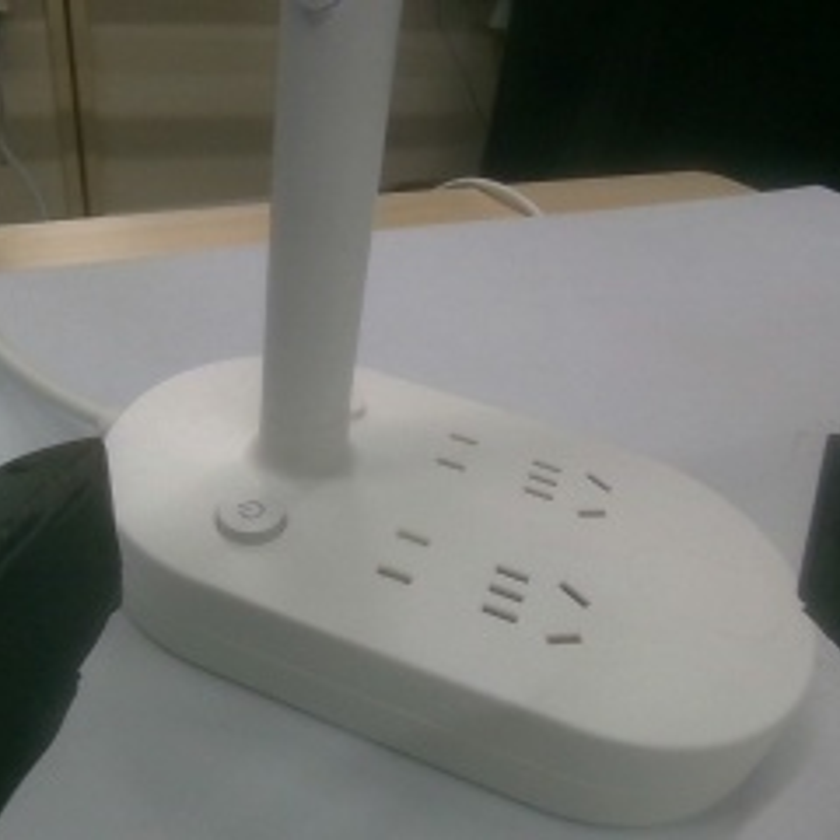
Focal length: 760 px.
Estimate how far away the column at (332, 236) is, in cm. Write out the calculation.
Actual size: about 2.0 cm
Edges: (271, 231), (369, 239)
Size in pixels = sqrt((369 - 271)^2 + (239 - 231)^2) = 98 px
Depth = focal length * actual size / size in pixels = 760 * 2.0 / 98 = 15.5 cm
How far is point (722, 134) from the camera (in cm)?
110.1
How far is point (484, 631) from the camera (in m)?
0.158
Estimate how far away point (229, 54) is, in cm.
139.9
